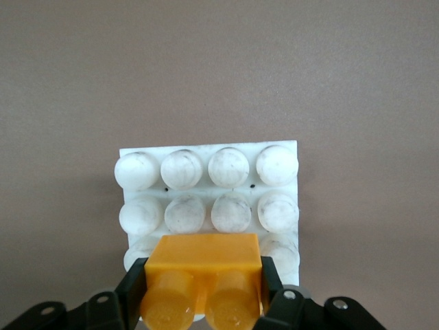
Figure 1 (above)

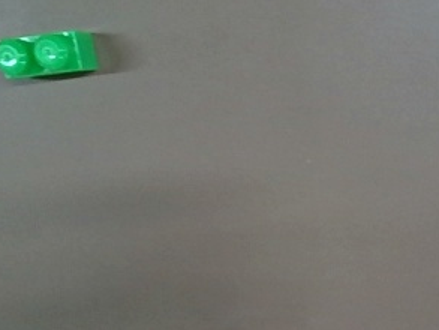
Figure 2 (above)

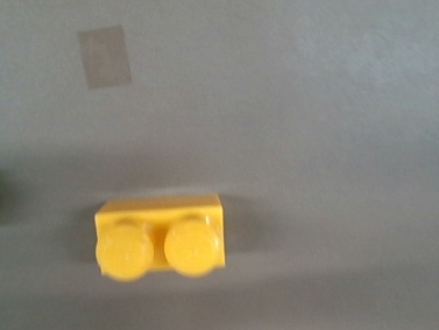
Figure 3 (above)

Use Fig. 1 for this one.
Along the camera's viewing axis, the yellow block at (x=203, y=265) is 5.3 inches out.
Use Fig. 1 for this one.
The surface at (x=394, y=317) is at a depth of 8.0 inches.
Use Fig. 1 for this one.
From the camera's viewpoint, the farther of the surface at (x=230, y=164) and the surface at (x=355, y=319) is the surface at (x=230, y=164).
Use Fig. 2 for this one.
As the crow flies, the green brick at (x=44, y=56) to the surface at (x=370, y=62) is 10.3 inches.
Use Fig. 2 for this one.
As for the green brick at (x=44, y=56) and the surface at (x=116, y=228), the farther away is the surface at (x=116, y=228).
